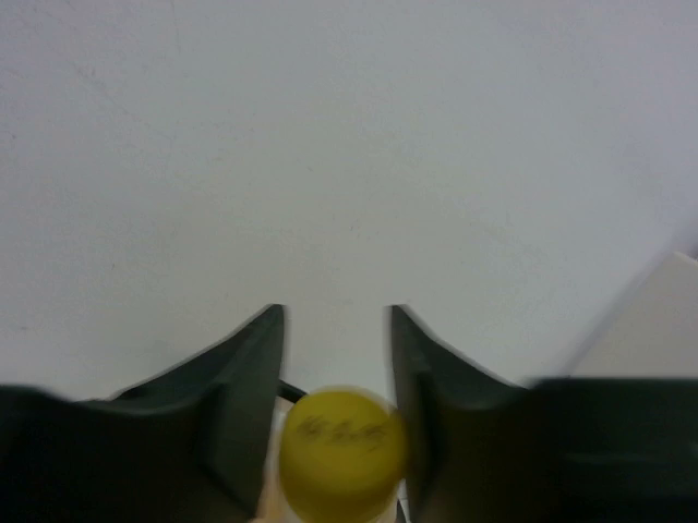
The gap between the jaw tips and the yellow-capped bottle is about 0.07m.
